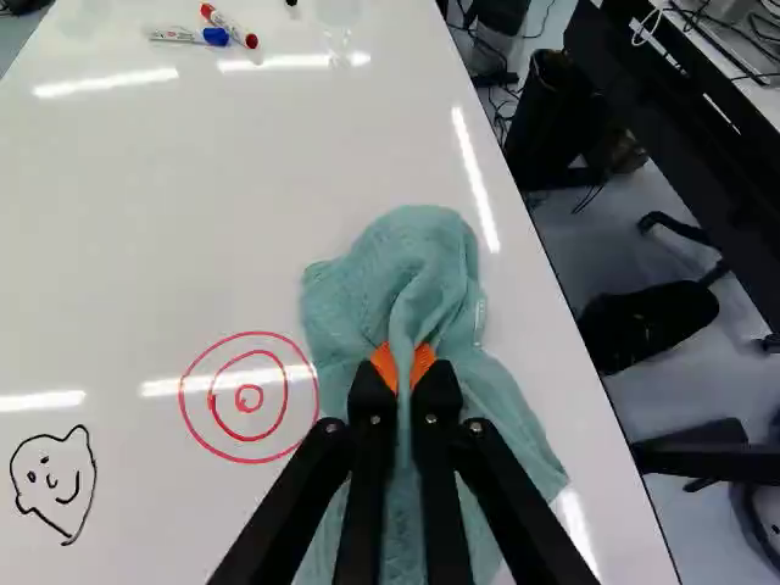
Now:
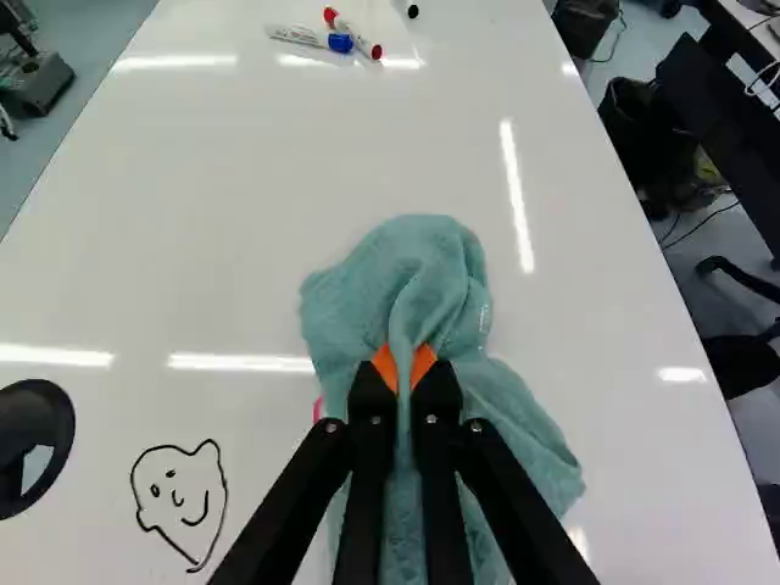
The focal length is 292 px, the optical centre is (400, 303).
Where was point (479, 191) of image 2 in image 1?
[350, 162]
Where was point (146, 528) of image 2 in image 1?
[25, 511]
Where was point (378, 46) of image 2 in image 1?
[252, 35]
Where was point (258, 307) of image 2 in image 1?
[126, 297]
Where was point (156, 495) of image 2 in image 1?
[33, 480]
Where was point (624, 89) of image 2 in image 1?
[547, 61]
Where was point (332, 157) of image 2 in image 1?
[204, 146]
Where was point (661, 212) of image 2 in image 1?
[599, 178]
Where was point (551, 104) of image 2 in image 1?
[425, 73]
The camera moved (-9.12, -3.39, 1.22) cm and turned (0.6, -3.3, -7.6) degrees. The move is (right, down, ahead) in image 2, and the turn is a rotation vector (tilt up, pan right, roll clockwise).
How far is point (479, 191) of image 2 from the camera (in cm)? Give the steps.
Match in image 1: (350, 162)
Lens distortion: small
With the camera's turn undone = (350, 162) rotated by (-0.6, 3.3, 7.6) degrees = (386, 162)
Disparity in x = 386 - 479 = -93 px
Pixels from centre = 386 - 400 = -14 px
Depth = (focal length * move right - pixels from centre * move ahead) / disparity = (292 * (-9.12) - (-14) * 1.22) / (-93) = (-2663.04 - (-17.08)) / (-93) = -2645.96 / (-93) = 28.5 cm
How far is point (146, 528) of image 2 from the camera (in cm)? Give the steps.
Match in image 1: (25, 511)
Lens distortion: too large to triangulate
Depth ≈ 17.0 cm
